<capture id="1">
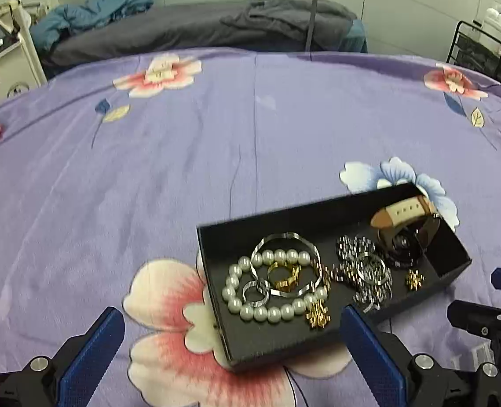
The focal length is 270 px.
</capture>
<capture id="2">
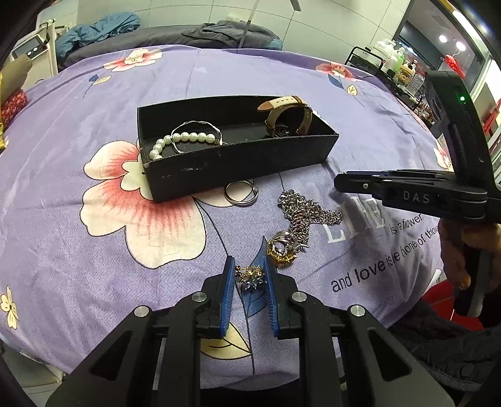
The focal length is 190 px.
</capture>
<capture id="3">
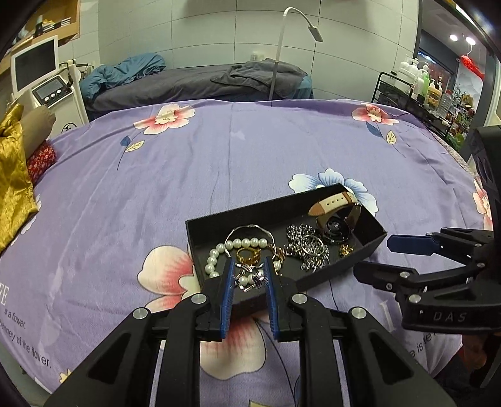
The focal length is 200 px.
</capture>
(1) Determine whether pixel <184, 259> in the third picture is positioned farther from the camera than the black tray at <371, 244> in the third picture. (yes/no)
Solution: yes
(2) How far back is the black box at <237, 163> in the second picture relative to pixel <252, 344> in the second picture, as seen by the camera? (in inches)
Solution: around 1.9 in
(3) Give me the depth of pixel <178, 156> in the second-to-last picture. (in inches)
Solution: around 4.6 in
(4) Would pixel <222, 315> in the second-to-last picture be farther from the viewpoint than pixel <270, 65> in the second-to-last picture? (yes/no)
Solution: no
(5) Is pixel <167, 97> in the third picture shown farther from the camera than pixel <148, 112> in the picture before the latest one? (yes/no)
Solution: yes
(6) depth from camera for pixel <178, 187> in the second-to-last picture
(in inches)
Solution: around 5.5 in
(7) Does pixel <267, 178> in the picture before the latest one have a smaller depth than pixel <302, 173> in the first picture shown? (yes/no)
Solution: yes
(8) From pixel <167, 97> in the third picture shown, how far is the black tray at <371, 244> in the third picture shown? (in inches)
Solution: around 40.6 in
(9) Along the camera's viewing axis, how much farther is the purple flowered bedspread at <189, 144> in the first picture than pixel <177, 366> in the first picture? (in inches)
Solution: around 6.3 in
